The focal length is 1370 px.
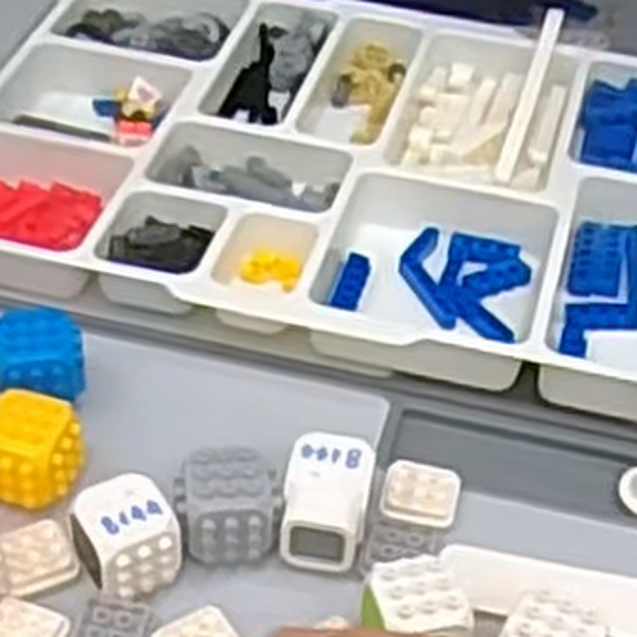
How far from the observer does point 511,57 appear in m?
0.75

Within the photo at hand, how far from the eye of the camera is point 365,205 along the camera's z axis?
25.48 inches

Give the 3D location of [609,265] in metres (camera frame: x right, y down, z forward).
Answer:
(0.130, -0.023, 0.626)

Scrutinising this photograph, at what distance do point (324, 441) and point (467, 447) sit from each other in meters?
0.08

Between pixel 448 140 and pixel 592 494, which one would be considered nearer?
pixel 592 494

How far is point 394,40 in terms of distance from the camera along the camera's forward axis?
742mm

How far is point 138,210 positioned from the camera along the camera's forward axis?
2.003 ft

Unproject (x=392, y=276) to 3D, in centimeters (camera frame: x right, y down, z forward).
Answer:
(3.2, -1.8, 61.5)

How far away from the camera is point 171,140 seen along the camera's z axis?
2.113ft

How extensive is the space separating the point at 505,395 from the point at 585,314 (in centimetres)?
6.5

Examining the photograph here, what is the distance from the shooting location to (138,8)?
77.0 centimetres

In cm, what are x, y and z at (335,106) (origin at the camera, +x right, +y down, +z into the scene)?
(0.8, -10.7, 71.4)

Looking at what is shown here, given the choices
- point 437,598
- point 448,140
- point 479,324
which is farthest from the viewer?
point 448,140

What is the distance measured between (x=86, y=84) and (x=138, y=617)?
335 millimetres

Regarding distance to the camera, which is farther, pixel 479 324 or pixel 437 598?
pixel 479 324

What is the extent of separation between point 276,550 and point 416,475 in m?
0.07

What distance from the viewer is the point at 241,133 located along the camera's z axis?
65.7 centimetres

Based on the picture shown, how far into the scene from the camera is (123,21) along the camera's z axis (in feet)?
2.47

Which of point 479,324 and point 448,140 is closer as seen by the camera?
point 479,324

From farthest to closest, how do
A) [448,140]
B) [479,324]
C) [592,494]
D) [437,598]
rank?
1. [448,140]
2. [479,324]
3. [592,494]
4. [437,598]

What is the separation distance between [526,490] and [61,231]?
241mm

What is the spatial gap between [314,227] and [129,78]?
0.16 metres

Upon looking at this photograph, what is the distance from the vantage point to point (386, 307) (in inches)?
23.57
